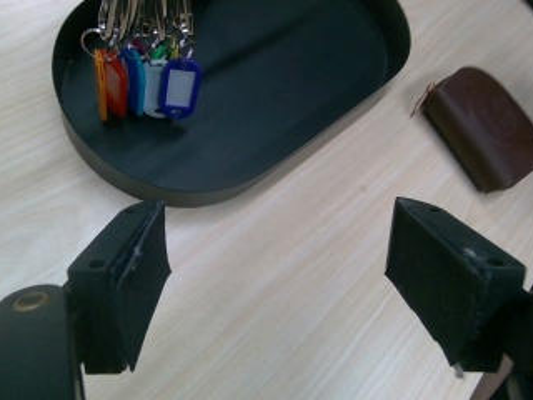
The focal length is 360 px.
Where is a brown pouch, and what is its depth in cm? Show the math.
Location: (480, 120)
Endpoints: (448, 77), (521, 178)
Size in pixels = √((521 − 448)² + (178 − 77)²) = 125 px
Actual size ≈ 10.3 cm
Depth = focal length × actual size ÷ size in pixels = 360 × 10.3 ÷ 125 = 29.7 cm
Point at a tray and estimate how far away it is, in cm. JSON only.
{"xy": [298, 57], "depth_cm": 29.3}
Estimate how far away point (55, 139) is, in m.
0.21
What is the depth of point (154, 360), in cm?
19.1
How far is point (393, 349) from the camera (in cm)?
23.6
